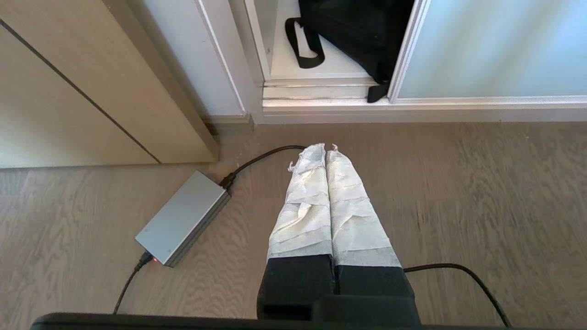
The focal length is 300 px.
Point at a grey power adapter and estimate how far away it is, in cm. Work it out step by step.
Pixel: (170, 234)
Edges: (152, 254), (213, 181)
Apparent size = sqrt((213 - 152)**2 + (254 - 181)**2) = 95 px
Real size ~ 21.8 cm
Depth = focal length * real size / apparent size = 300 * 21.8 / 95 = 68.8 cm
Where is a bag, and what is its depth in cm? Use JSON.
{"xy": [361, 24], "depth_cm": 77.5}
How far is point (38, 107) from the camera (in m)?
0.57
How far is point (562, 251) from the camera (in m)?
0.67
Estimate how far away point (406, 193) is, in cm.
75.5
